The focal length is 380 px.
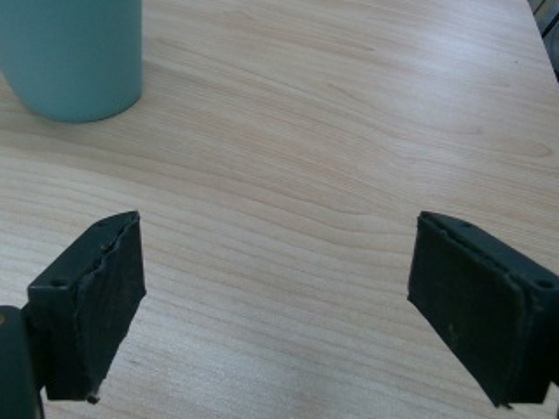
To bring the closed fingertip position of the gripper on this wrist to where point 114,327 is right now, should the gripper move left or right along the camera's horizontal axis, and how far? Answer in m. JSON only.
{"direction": "left", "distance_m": 0.033}

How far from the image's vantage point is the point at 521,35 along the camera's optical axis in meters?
0.331

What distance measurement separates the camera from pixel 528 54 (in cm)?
31.3

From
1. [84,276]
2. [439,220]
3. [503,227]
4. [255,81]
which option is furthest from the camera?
[255,81]

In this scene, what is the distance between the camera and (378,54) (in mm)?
276

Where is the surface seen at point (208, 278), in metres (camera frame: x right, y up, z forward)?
(-0.029, -0.028, 0.152)

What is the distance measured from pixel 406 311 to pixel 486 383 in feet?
0.279

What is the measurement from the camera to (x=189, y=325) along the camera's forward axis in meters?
0.139

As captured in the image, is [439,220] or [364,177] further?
[364,177]

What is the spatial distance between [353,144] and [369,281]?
3.28 inches

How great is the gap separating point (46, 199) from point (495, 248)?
16.6 centimetres

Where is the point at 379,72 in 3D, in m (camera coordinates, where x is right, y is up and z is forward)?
(0.067, 0.093, 0.263)

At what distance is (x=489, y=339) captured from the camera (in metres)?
0.075

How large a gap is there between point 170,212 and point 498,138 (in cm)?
20.0

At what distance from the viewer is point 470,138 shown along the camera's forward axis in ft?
0.777

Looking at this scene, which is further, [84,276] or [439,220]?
[439,220]

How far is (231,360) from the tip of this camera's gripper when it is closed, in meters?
0.055

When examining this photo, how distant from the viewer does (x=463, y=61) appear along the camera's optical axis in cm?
29.0

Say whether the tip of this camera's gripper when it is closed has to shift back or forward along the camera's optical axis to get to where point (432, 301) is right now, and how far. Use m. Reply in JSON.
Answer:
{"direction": "back", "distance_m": 0.019}

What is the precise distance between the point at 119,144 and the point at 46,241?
62 millimetres

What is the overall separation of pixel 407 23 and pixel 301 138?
0.574 feet

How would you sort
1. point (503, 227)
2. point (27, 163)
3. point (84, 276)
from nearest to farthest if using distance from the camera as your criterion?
1. point (84, 276)
2. point (27, 163)
3. point (503, 227)

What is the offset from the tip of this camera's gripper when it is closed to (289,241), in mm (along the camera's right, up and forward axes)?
(6, -8, 57)

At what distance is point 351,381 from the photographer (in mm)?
139

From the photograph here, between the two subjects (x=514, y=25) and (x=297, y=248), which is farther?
(x=514, y=25)

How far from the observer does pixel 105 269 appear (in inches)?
2.80

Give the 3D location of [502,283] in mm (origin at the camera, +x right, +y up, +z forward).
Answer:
(40, -13, 72)
